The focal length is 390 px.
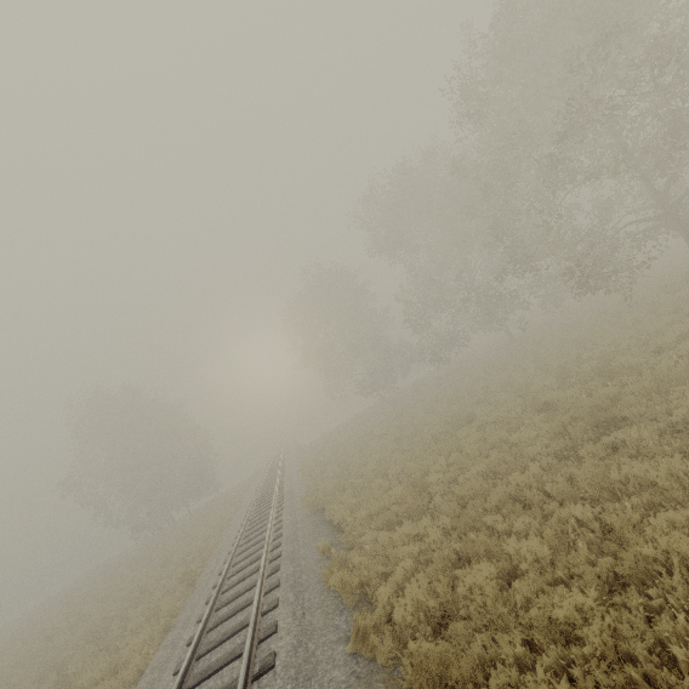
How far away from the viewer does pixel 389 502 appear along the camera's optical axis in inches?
454

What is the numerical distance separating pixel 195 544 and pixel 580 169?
28.8 metres

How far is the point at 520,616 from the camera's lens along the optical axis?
17.1ft

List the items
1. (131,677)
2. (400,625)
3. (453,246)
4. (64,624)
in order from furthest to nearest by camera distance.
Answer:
1. (453,246)
2. (64,624)
3. (131,677)
4. (400,625)

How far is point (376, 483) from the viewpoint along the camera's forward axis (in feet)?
46.8

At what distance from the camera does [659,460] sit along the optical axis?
641cm

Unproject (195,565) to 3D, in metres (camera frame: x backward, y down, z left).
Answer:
(-17.27, 10.19, 6.85)

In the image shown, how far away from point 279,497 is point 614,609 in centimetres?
1809

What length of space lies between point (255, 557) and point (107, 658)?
5793mm

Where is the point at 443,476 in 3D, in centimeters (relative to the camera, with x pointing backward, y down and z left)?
(-1125, 382, -284)

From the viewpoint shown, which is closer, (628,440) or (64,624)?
(628,440)

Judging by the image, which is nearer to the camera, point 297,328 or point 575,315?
point 575,315

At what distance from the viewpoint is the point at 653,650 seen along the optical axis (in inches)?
162

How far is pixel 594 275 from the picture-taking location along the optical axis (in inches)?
760

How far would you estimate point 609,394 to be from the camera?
10.5m

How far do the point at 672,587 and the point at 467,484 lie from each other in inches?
192

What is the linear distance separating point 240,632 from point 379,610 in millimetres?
3723

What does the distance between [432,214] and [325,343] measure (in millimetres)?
17542

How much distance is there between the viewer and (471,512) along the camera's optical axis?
819 cm

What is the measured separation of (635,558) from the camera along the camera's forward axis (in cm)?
489

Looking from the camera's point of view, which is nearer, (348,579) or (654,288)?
(348,579)

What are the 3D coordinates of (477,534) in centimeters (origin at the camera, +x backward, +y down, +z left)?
(-771, 378, -262)

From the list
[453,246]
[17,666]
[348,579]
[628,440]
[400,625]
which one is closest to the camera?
[400,625]
